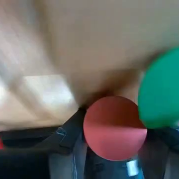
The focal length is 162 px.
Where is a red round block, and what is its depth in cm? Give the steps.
Pixel: (114, 128)
Edge pixels: (101, 98), (126, 160)
Size in pixels = sqrt((126 - 101)^2 + (160 - 98)^2) = 67 px
Actual size ≈ 3.2 cm
Distance = focal length * actual size / size in pixels = 162 * 3.2 / 67 = 7.7 cm
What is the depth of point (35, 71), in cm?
6.8
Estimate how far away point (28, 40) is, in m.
0.05
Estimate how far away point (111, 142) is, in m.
0.08
